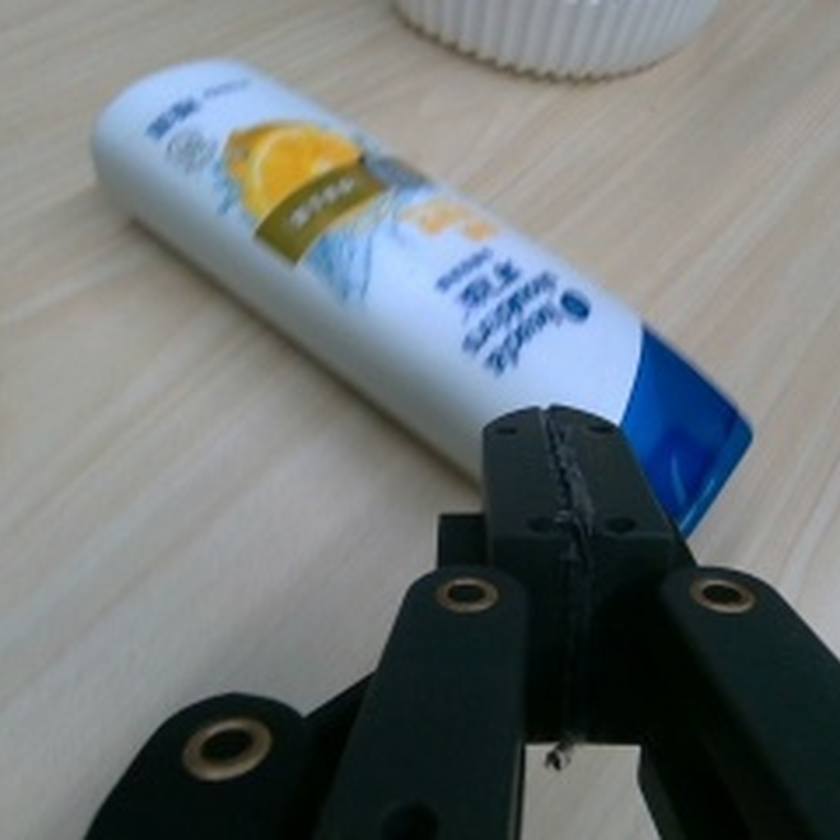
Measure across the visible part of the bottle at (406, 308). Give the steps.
Physical size ≈ 5.0 cm
Edge pixels: (353, 383), (477, 209)
Size in the image = sqrt((477 - 353)^2 + (383 - 209)^2) = 214 px
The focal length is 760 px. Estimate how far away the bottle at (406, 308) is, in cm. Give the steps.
Depth = focal length * physical size / size in the image = 760 * 5.0 / 214 = 17.8 cm
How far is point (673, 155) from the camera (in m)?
0.263
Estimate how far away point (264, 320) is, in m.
0.195
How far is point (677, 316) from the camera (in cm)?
22.0
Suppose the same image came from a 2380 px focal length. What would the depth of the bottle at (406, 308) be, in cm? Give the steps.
Depth = focal length * physical size / size in the image = 2380 * 5.0 / 214 = 55.6 cm
